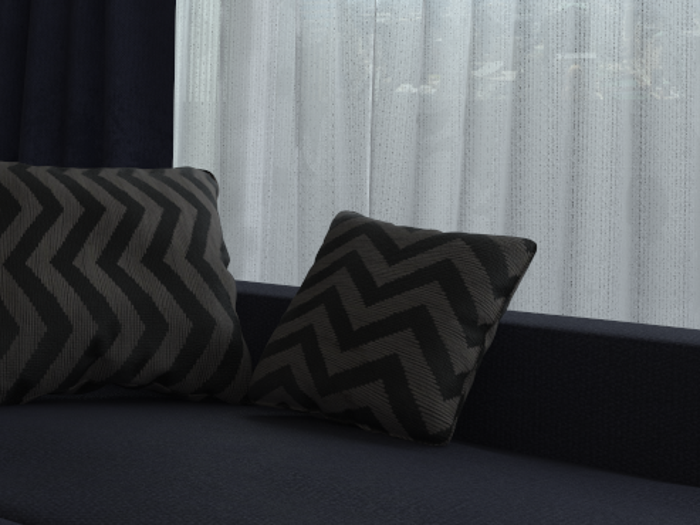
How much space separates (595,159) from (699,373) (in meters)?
0.86

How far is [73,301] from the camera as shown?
2.16m

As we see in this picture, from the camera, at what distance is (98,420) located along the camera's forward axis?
1976 mm

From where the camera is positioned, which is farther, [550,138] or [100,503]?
[550,138]

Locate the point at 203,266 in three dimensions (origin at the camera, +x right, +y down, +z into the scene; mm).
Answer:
(-268, 7, 2307)

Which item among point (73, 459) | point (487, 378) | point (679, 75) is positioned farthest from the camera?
point (679, 75)

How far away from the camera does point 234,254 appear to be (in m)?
3.26

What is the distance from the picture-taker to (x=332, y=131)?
10.2 feet

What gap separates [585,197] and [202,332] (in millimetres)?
934

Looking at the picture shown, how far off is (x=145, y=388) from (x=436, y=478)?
2.41 feet

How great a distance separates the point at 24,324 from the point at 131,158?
4.27ft

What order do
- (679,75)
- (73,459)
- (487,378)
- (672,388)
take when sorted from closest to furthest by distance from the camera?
(73,459) → (672,388) → (487,378) → (679,75)

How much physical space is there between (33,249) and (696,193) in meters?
1.33

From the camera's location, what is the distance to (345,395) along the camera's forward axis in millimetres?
2045

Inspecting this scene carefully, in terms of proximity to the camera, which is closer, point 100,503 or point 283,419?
point 100,503

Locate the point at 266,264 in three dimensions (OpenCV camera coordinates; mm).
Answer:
(-211, 5, 3186)

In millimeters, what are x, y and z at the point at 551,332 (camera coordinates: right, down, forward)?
(319, 108, 2082)

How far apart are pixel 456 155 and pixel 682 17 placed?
23.4 inches

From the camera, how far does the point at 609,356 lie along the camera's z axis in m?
2.03

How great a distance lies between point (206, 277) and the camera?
2301mm

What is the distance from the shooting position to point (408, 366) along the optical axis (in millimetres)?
2008

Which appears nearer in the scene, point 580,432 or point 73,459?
point 73,459

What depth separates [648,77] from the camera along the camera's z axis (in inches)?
103
